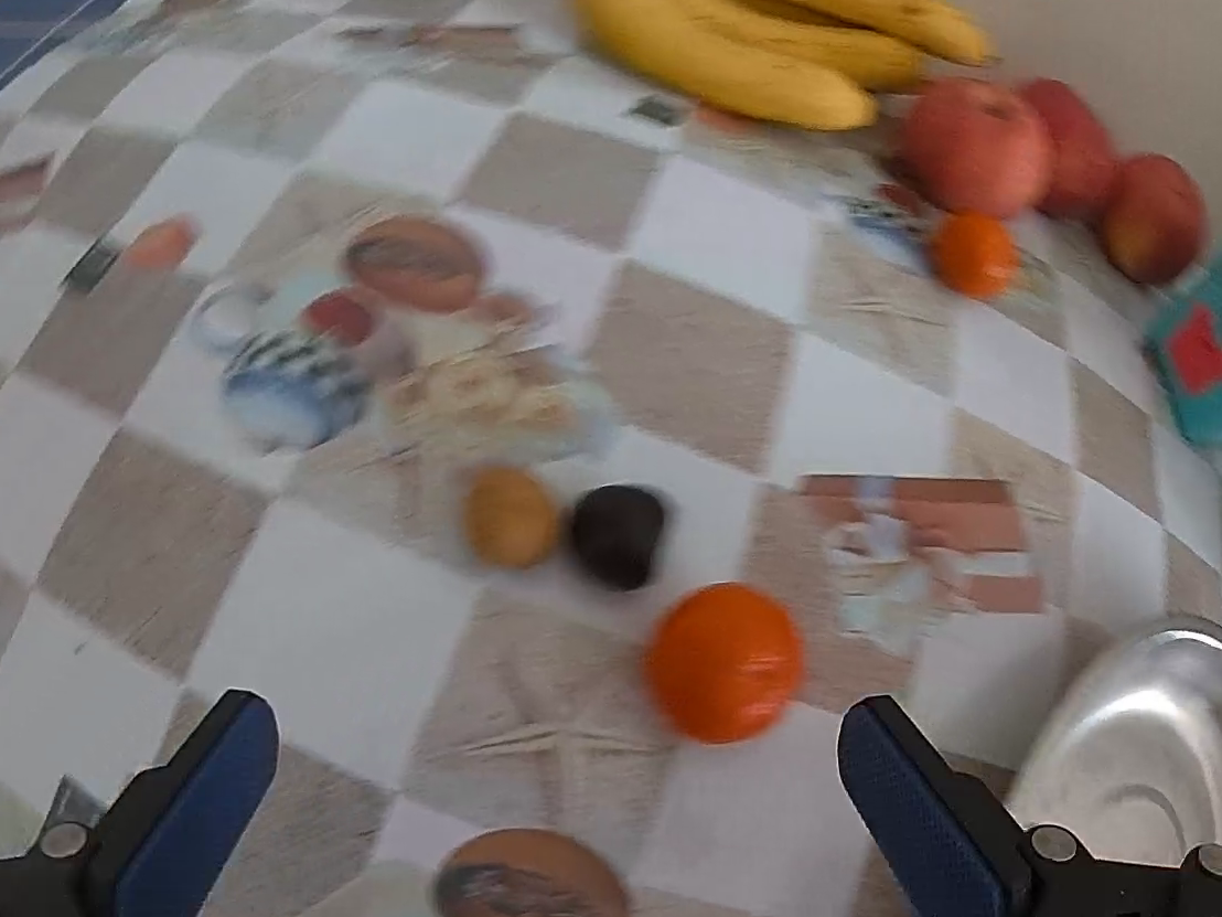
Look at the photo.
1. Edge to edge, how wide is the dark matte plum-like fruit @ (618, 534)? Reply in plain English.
The true width of the dark matte plum-like fruit @ (618, 534) is 27mm.
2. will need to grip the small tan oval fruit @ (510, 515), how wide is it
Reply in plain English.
The width of the small tan oval fruit @ (510, 515) is 25mm.
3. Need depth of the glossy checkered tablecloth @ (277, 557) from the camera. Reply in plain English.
The estimated depth of the glossy checkered tablecloth from the camera is 179mm.
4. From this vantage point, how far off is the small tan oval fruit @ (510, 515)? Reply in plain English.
From the viewpoint of this photo, the small tan oval fruit @ (510, 515) is 169mm away.
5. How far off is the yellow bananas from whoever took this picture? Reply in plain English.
The camera's distance to the yellow bananas comes out to 254mm.
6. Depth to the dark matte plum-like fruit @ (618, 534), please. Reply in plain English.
From the viewpoint of this photo, the dark matte plum-like fruit @ (618, 534) is 170mm away.
